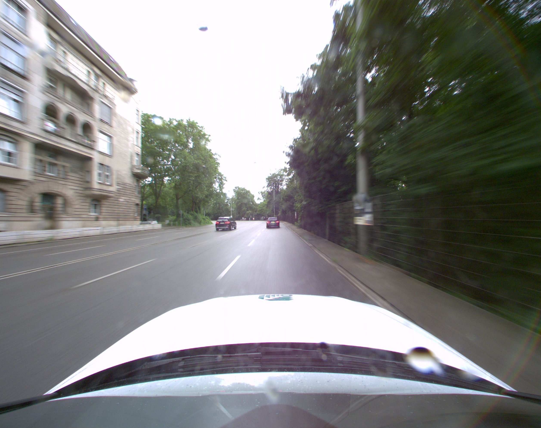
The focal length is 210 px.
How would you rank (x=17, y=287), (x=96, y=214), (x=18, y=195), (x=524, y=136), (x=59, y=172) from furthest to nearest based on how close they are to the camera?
(x=96, y=214) → (x=59, y=172) → (x=18, y=195) → (x=17, y=287) → (x=524, y=136)

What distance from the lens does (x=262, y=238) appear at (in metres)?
14.8

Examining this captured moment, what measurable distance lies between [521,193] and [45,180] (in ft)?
89.3

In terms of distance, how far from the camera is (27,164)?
1617 centimetres

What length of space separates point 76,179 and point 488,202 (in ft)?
93.6

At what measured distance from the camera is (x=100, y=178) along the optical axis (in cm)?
2270

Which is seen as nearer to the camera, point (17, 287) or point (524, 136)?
point (524, 136)

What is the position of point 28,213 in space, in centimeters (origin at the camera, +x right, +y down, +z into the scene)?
(-1895, -1, 1670)

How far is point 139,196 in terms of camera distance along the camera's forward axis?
1194 inches

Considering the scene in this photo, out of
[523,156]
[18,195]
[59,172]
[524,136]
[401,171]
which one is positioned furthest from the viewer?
[59,172]

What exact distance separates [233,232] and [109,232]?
12.7 meters

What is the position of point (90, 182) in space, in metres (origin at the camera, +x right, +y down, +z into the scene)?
(-18.15, -3.12, 21.45)

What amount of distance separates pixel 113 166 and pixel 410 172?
2920 cm

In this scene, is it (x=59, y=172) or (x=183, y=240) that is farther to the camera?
(x=59, y=172)

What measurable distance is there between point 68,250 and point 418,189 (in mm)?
14732

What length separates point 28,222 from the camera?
16.7 metres

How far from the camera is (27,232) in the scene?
565 inches

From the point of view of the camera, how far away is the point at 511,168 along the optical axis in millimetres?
2508

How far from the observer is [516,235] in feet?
10.5

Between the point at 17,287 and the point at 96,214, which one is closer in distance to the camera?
the point at 17,287

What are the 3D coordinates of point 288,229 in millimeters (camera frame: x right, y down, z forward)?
(2131, 1721, 24142)

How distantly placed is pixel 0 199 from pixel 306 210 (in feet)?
72.3

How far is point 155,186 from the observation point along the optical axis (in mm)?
49120
